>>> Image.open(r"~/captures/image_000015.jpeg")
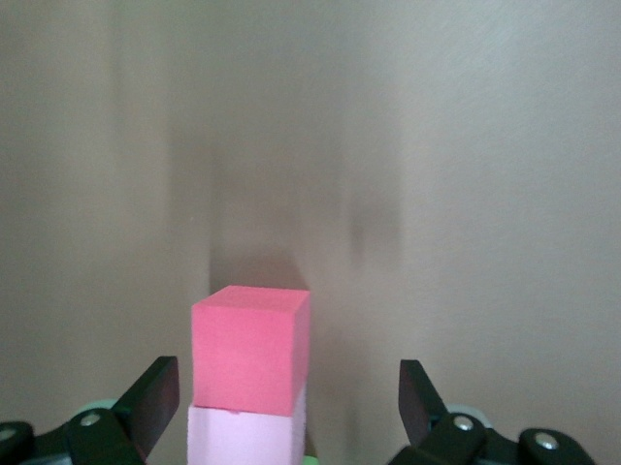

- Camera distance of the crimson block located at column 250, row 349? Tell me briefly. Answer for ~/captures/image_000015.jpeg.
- I'd say 207 mm.
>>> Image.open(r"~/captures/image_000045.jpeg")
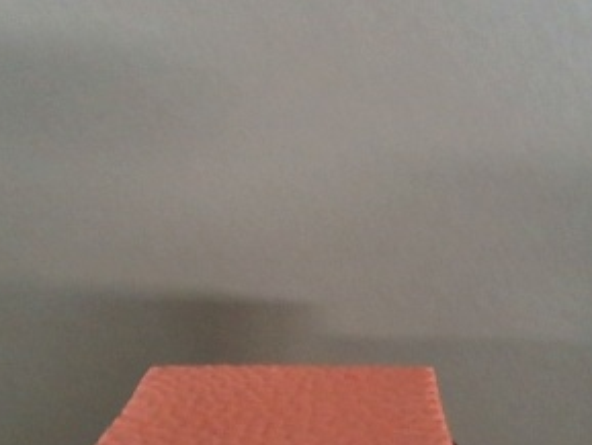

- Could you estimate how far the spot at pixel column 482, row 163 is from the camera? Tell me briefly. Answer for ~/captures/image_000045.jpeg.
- 215 mm.
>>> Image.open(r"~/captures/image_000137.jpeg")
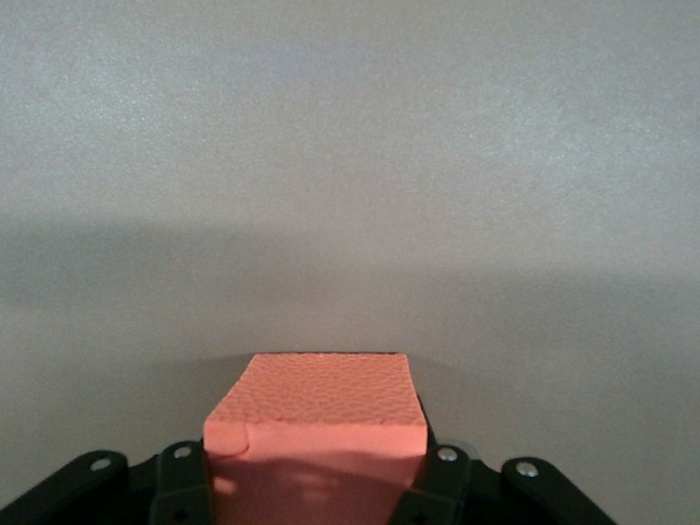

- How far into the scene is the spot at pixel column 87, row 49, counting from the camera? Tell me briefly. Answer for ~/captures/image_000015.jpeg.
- Around 290 mm.
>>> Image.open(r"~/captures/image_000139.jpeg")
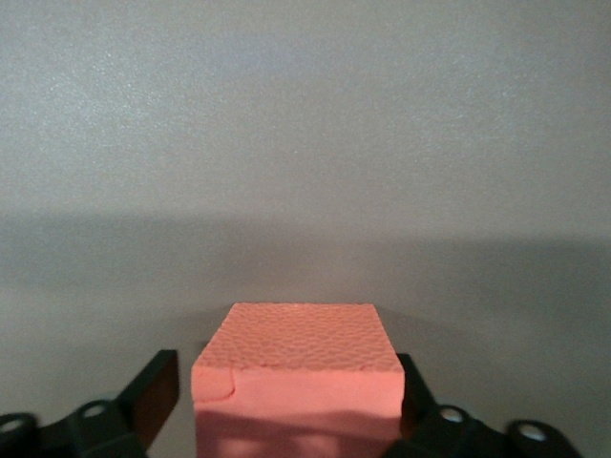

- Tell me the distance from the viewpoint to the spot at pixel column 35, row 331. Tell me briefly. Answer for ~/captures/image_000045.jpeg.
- Estimated at 232 mm.
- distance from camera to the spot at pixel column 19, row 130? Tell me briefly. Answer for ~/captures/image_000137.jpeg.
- That's 153 mm.
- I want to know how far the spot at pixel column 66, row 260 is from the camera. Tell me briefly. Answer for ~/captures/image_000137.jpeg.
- It's roughly 161 mm from the lens.
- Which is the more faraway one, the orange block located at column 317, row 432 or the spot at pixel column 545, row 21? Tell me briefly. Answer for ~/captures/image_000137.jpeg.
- The spot at pixel column 545, row 21 is more distant.
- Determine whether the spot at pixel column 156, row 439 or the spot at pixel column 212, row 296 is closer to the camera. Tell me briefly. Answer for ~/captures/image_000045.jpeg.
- It's the spot at pixel column 156, row 439.
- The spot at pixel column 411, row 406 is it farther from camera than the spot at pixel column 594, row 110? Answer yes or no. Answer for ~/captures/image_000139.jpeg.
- no
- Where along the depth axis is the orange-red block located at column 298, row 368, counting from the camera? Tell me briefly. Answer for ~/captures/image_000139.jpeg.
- Roughly 101 mm.
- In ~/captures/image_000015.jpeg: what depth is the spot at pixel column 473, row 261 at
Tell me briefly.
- Depth: 241 mm.
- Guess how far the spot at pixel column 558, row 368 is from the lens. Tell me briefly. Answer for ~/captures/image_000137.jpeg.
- It's roughly 168 mm from the lens.
